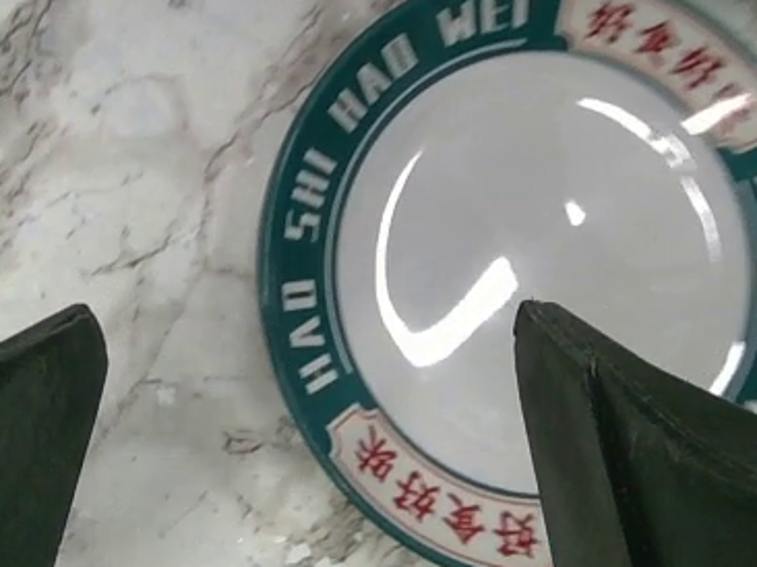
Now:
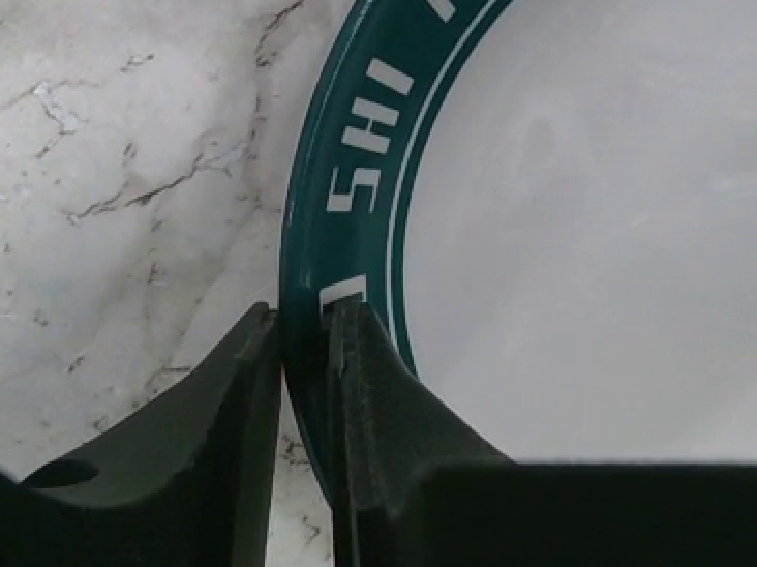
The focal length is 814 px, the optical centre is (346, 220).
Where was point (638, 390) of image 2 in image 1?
[469, 392]
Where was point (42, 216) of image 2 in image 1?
[67, 274]
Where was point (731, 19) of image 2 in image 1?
[498, 144]
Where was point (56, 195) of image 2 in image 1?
[77, 261]
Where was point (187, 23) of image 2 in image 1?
[163, 155]
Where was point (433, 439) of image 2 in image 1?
on the gripper
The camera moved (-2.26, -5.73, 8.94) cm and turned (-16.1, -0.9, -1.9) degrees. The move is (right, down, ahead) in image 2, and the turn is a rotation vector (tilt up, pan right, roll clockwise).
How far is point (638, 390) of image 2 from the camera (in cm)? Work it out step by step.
Match in image 1: (469, 392)
Lens distortion: small
Without the rotation = (469, 392) rotated by (16.1, 0.9, 1.9) degrees = (478, 165)
Shift in y = 165 - 390 = -225 px
Pixels from centre = 165 - 220 = -55 px
Depth = (focal length · move down - pixels from centre · move ahead) / shift = (814 · (-5.73) - (-55) · 8.94) / (-225) = (-4664.22 - (-491.7)) / (-225) = -4172.52 / (-225) = 18.5 cm
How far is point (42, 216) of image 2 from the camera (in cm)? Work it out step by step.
Match in image 1: (67, 274)
Lens distortion: small
Without the rotation = (67, 274) rotated by (16.1, 0.9, 1.9) degrees = (77, 33)
Shift in y = 33 - 216 = -183 px
Pixels from centre = 33 - 220 = -187 px
Depth = (focal length · move down - pixels from centre · move ahead) / shift = (814 · (-5.73) - (-187) · 8.94) / (-183) = (-4664.22 - (-1671.78)) / (-183) = -2992.44 / (-183) = 16.4 cm
